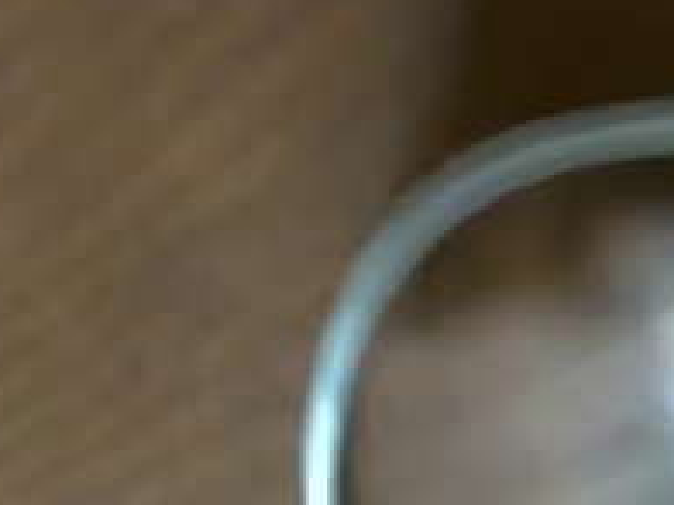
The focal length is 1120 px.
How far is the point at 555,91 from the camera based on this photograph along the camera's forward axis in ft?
0.335

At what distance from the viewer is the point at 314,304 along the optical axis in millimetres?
123

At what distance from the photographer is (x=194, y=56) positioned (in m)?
0.118

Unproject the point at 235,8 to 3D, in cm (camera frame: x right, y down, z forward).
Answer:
(-0.9, -2.4, 11.4)

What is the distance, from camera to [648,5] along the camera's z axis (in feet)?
0.313

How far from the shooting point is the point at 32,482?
0.154m

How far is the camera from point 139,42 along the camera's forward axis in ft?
0.396

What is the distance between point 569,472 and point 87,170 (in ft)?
0.206

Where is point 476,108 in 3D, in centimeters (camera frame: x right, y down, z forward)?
(1.4, -1.4, 10.6)

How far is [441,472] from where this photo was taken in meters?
0.123

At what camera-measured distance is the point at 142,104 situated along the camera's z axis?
12.4cm

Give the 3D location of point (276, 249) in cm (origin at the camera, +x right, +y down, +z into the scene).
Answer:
(-0.6, 0.0, 12.2)

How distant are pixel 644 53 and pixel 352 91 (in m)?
0.029

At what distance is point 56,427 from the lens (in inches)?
5.83

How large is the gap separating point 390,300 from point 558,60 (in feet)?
0.105
